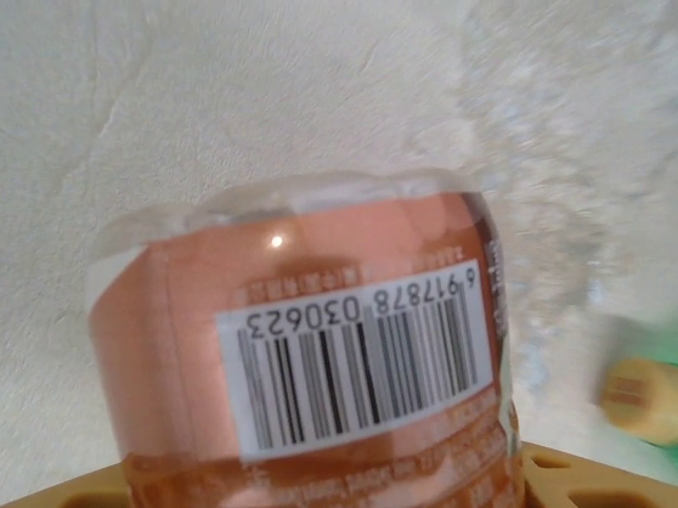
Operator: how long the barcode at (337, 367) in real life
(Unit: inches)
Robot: 1.3 inches
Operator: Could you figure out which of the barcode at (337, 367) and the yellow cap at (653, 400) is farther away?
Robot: The yellow cap
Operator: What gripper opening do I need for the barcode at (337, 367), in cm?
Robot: 1.7 centimeters
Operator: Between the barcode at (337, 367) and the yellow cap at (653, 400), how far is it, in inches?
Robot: 6.2 inches
